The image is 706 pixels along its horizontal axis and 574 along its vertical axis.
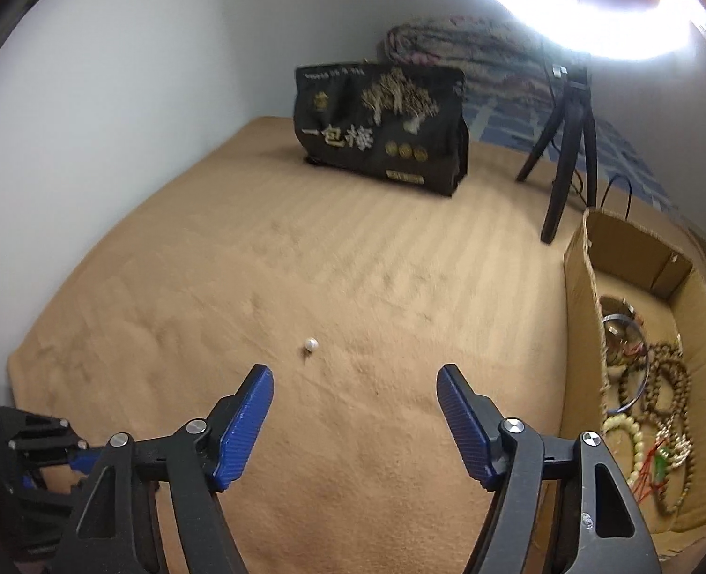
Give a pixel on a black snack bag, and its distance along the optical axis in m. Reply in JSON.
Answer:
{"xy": [380, 127], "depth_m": 0.306}

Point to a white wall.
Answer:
[103, 122]

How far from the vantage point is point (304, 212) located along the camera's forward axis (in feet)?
1.02

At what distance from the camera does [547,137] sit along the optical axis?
0.26 m

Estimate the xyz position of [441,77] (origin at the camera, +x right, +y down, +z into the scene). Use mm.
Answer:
(90, -217, 230)

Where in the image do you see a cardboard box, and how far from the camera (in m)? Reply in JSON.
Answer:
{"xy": [577, 281], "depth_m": 0.167}

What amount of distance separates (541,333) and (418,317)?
9.9 cm

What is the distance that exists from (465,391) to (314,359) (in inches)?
4.82

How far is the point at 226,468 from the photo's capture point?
0.06 metres

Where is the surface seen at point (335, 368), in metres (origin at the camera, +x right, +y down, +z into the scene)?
(-0.012, 0.054, 0.187)

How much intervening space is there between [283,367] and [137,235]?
337 mm

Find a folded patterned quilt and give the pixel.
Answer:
(455,42)

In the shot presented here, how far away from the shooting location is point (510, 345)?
182 mm

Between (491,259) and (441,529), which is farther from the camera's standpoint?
(491,259)

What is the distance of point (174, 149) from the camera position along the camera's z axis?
43.6 cm

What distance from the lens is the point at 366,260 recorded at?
25.1 centimetres

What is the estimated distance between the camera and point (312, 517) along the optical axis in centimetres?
12.4

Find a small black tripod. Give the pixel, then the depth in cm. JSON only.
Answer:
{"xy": [567, 136], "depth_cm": 20.4}

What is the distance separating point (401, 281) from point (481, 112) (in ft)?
2.14

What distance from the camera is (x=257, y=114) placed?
0.57 meters

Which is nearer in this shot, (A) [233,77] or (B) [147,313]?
(B) [147,313]

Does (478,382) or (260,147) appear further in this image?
(260,147)
